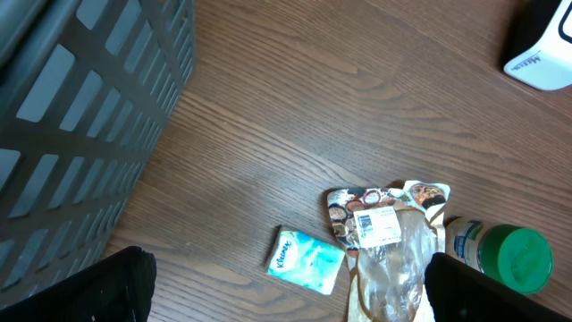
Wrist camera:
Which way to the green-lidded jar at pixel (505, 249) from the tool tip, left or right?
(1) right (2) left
1
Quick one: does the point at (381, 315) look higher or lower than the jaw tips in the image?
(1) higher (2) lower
2
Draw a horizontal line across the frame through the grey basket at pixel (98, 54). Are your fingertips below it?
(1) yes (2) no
1
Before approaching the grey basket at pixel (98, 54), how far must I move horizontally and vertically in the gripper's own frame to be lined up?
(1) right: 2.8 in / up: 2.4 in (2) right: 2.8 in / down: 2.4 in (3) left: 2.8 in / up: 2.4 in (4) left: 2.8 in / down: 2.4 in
3
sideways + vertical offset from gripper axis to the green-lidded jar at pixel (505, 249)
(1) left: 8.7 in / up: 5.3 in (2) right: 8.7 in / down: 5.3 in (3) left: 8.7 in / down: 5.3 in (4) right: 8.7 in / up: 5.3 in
2
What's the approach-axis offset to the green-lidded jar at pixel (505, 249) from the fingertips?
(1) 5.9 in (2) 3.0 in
1
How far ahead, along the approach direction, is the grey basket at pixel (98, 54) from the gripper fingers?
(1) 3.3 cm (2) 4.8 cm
2
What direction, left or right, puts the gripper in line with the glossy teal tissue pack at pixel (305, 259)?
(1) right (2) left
1
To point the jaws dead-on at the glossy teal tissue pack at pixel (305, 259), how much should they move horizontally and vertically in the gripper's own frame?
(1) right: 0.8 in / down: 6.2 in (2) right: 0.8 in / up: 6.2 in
1
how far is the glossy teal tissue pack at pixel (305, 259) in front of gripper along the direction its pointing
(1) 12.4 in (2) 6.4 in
2
